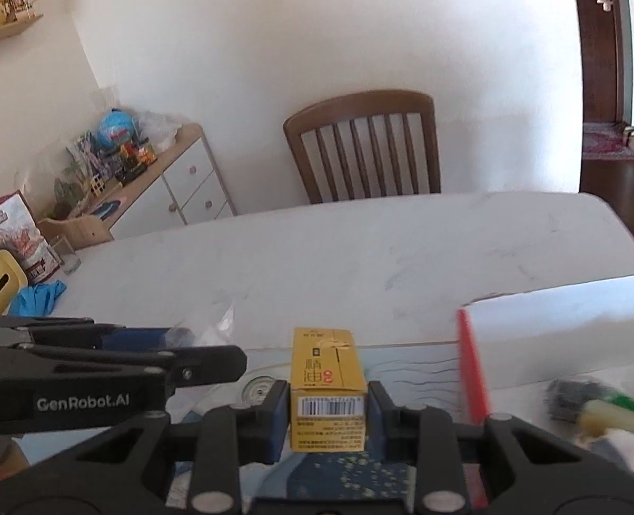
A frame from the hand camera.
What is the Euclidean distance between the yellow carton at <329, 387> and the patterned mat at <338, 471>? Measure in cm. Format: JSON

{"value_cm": 20.6}

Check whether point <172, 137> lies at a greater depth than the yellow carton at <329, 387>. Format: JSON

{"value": true}

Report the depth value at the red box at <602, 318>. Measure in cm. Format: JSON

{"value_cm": 24.6}

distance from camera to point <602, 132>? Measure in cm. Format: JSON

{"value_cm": 217.6}

